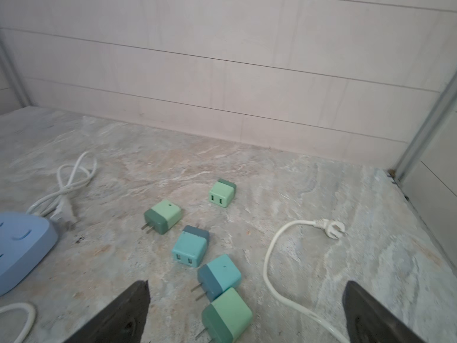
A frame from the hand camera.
After mirroring the image top-to-bottom, is the power strip at <11, 240> on the left or right side?
left

If you subtract the horizontal image position of the pale blue rounded socket block at <188, 251> from that of the power strip at <11, 240>, measured from the left edge, is the result positive?
no

